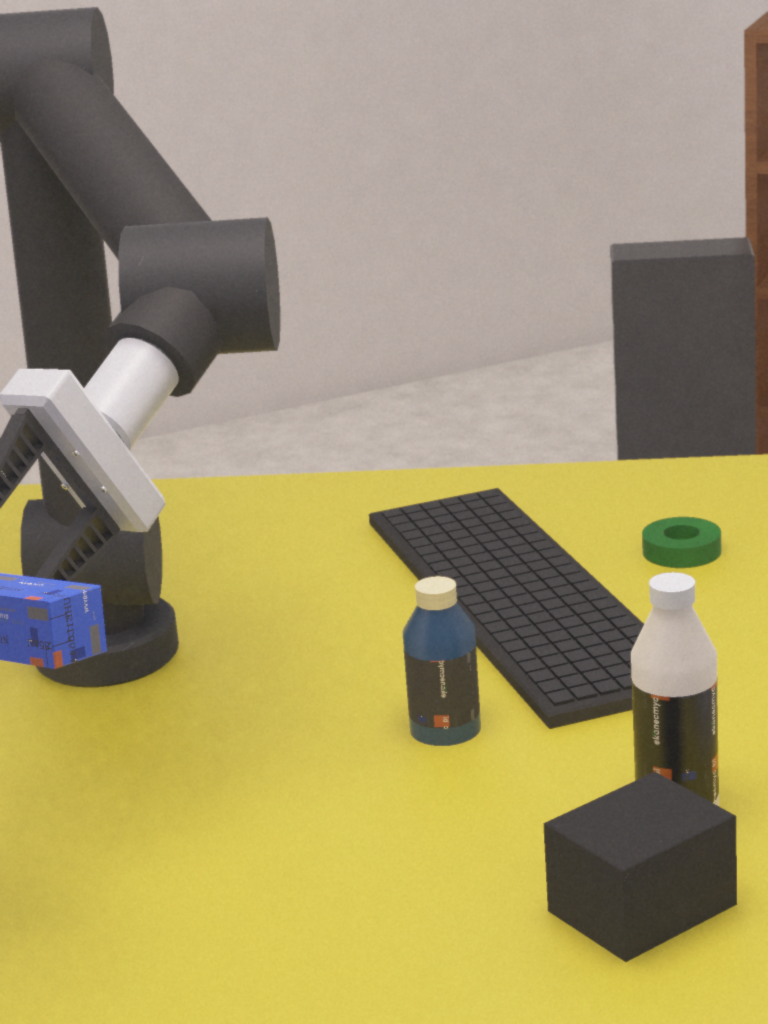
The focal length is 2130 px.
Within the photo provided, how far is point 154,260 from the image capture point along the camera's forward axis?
4.676ft

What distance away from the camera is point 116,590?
1.699 metres

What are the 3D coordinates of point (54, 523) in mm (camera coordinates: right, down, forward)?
(-262, 9, 1696)

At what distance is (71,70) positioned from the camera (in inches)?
61.91

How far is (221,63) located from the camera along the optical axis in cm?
438.3

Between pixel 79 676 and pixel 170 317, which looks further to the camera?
pixel 79 676

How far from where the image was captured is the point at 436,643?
155.5 centimetres

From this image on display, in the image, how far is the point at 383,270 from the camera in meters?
4.683

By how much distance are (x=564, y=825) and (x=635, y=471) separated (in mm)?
760

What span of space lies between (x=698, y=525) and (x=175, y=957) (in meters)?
0.716

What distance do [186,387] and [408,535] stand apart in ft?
1.677

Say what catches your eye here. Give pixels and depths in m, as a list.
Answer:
- keyboard (523, 602): 1.766 m
- box (641, 865): 1.302 m

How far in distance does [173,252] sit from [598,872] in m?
0.494

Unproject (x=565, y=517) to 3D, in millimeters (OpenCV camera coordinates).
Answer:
(168, 5, 1965)

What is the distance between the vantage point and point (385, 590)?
1848 mm

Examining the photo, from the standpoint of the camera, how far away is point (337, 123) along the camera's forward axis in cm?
452.5

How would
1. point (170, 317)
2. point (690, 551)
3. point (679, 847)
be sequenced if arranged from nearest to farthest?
point (679, 847) < point (170, 317) < point (690, 551)

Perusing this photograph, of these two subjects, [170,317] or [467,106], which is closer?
[170,317]
